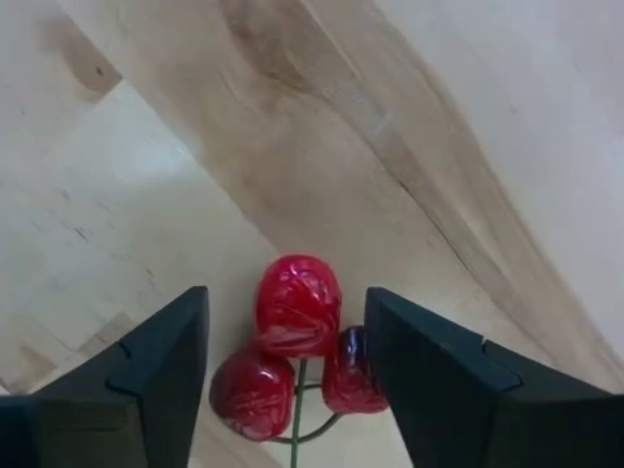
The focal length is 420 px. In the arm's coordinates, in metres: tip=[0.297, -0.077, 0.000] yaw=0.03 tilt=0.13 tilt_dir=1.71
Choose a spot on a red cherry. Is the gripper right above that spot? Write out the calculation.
Red cherry: at (299, 291)
Spot straight below the gripper: (300, 306)
Offset right in the picture ≈ 0.000 m
Offset up in the picture ≈ 0.004 m
Picture right, in the arm's axes = (cos(yaw), sin(yaw)) = (cos(0.03), sin(0.03)) = (1.000, 0.030)
Picture up, in the arm's axes = (-sin(yaw), cos(yaw)) = (-0.030, 1.000)
Move = offset right × picture right + offset up × picture up = 0.000 × (1.000, 0.030) + 0.004 × (-0.030, 1.000) = (0.000, 0.004) m
New position = tip + move = (0.297, -0.077) + (0.000, 0.004) = (0.297, -0.073) m
Length of the move = √(0.000² + 0.004²) = 0.004 m
Lined up (within 0.02 m)? 0.004 < 0.02, so yes
